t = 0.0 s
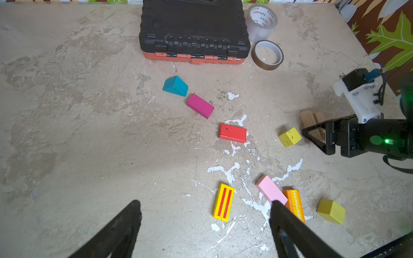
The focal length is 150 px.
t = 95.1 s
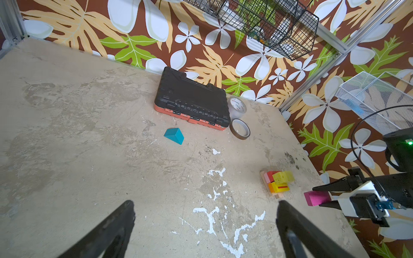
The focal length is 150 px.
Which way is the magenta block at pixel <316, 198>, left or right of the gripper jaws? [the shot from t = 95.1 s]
Relative to the end effector, the magenta block at pixel <316, 198> falls on the right.
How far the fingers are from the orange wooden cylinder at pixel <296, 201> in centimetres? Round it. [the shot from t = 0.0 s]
The orange wooden cylinder at pixel <296, 201> is located 29 cm from the end effector's fingertips.
